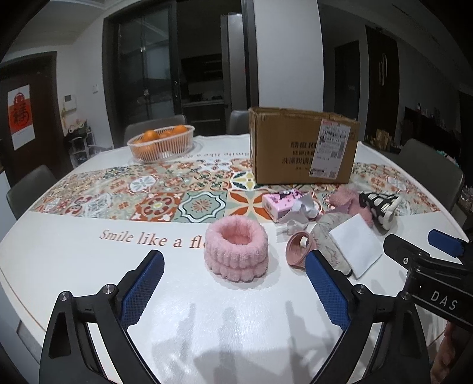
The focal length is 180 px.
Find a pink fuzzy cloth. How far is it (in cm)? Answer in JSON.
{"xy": [235, 252], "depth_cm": 17.7}
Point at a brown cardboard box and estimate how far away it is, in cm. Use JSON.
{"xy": [284, 139], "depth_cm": 31.9}
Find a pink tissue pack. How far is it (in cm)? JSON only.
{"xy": [278, 203], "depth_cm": 27.5}
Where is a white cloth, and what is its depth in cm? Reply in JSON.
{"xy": [354, 237], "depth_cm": 20.6}
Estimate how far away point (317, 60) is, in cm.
108.2
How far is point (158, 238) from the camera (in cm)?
26.1
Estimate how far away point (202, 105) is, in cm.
304.8
